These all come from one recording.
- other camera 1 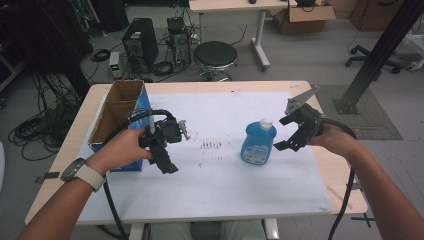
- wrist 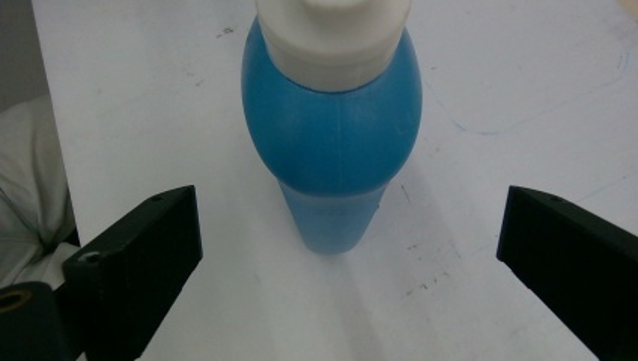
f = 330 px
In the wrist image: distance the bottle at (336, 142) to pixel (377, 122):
1.1 centimetres.
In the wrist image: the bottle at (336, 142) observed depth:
8.2 centimetres.
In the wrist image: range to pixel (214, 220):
24.4 centimetres.
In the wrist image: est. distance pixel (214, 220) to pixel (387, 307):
13.9 centimetres.
